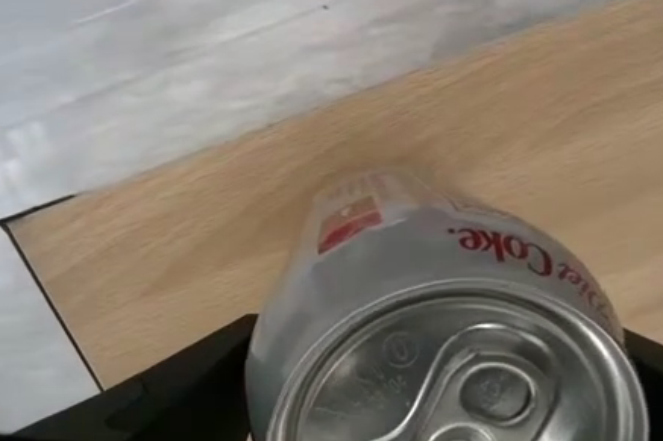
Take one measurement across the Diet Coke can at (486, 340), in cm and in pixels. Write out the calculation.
Actual span: about 6.1 cm
Opposite edges: (251, 340), (624, 340)
Apparent span = 624 - 251 = 373 px
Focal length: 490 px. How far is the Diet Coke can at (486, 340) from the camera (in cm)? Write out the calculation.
Distance from the camera = focal length * actual span / apparent span = 490 * 6.1 / 373 = 8.0 cm
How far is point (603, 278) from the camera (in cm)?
21.4
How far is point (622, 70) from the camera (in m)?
0.19
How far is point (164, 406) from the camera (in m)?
0.07
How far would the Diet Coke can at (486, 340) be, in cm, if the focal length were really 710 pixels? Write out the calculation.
Distance from the camera = focal length * actual span / apparent span = 710 * 6.1 / 373 = 11.6 cm
